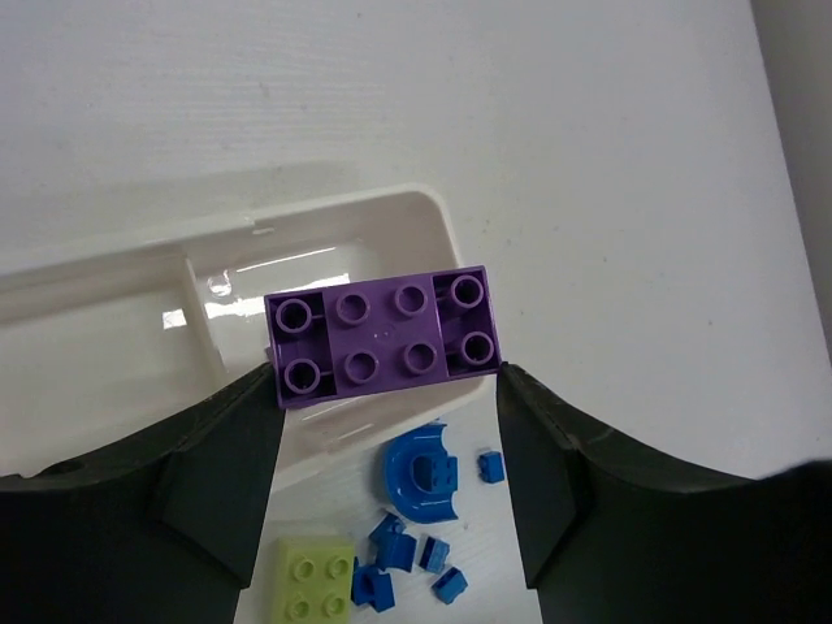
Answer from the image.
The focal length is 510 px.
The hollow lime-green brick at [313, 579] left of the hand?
yes
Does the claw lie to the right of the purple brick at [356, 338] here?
yes
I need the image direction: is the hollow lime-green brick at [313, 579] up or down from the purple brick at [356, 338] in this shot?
down
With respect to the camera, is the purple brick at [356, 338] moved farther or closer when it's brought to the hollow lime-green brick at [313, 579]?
farther
